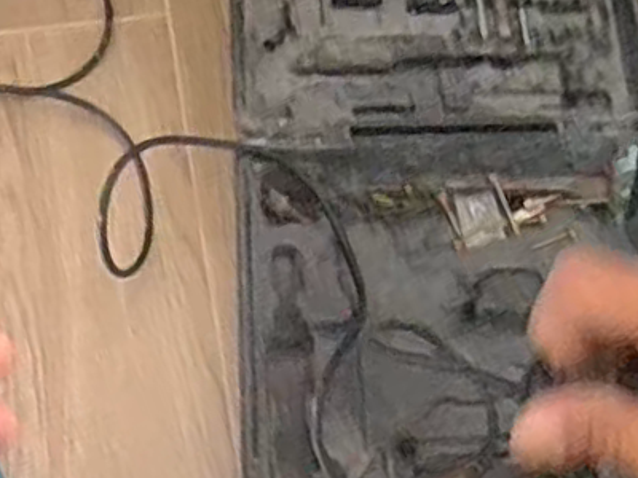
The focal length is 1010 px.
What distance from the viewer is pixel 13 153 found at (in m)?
0.815

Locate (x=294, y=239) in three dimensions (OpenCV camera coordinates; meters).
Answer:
(-0.018, 0.000, 0.736)

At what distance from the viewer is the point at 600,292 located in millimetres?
343

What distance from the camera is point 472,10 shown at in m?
0.864

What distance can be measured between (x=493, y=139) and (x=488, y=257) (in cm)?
9.3

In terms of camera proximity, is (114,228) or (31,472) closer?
(31,472)

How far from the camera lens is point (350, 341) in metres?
0.718

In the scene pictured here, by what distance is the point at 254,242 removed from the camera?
0.733m

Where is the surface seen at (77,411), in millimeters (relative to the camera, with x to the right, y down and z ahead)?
(-173, 123, 732)

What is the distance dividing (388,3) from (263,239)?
269mm

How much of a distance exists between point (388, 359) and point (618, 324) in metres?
0.378

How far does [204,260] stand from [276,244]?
0.077 meters

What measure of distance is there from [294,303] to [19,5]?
386mm

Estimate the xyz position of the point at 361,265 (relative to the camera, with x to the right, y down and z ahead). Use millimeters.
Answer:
(33, 20, 787)

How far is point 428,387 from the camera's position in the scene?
0.696 meters

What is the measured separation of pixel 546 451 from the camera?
1.163 feet

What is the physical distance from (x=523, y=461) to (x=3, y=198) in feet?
1.830

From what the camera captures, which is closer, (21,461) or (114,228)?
(21,461)

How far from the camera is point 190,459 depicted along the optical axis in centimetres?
71.7

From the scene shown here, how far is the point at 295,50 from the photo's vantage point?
844 millimetres
